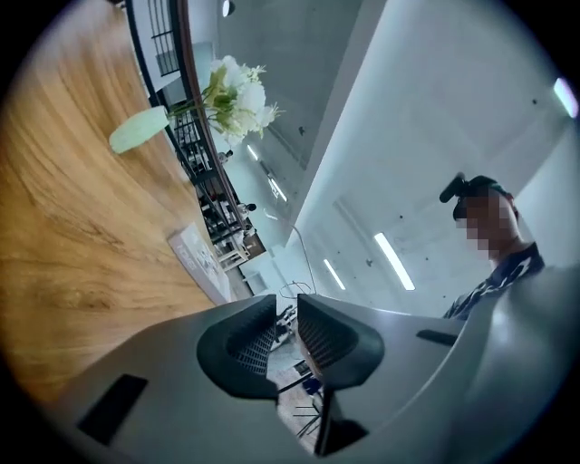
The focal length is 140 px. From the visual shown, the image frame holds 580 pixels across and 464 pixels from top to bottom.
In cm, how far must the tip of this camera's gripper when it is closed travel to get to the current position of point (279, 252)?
554.1

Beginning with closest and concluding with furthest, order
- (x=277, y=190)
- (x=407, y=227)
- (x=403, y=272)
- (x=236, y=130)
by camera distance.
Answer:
1. (x=236, y=130)
2. (x=403, y=272)
3. (x=407, y=227)
4. (x=277, y=190)

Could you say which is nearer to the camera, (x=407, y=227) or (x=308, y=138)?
(x=407, y=227)

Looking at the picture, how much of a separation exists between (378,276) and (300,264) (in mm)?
2994

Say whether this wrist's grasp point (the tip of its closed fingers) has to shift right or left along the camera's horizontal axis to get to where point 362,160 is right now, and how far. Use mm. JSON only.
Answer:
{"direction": "right", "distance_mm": 1403}

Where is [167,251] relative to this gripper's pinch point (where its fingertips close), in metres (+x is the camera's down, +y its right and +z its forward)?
(-0.002, -0.285, 0.146)

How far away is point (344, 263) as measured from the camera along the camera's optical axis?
4.655 metres

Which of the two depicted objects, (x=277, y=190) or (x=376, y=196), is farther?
(x=277, y=190)

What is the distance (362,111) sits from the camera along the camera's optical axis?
1.111 meters

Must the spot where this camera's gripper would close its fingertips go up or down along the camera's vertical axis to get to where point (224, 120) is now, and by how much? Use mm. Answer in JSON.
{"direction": "up", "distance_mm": 236}

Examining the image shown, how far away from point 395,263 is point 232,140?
2.763 metres

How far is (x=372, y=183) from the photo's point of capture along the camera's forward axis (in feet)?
8.540

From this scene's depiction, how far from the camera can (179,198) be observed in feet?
1.556

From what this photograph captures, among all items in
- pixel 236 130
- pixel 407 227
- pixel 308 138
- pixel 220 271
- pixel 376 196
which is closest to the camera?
pixel 236 130

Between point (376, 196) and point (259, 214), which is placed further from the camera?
point (259, 214)

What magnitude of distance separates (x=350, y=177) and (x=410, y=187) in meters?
1.193

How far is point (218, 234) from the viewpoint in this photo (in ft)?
6.692

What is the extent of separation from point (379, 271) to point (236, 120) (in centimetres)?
434.6

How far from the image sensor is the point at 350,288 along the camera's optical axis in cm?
501.8

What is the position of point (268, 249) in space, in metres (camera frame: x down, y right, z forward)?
(0.824, -0.758, 5.484)

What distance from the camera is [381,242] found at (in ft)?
6.897

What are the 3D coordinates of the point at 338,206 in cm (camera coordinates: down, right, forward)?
(-63.1, 138.5, 357.5)

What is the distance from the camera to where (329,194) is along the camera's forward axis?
2.919 meters

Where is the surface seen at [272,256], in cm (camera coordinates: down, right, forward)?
(111.7, -61.1, 546.6)

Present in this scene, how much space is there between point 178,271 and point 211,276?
111mm

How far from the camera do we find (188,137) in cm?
324.8

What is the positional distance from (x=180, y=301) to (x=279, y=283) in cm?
542.9
